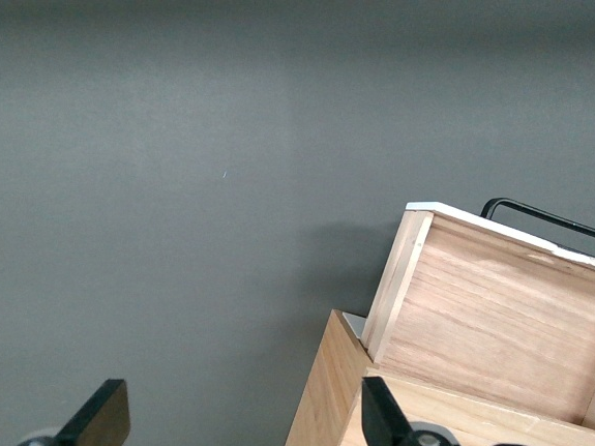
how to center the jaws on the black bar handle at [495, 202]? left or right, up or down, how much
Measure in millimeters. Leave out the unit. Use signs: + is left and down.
(-259, -94)

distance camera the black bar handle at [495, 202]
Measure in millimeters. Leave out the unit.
445

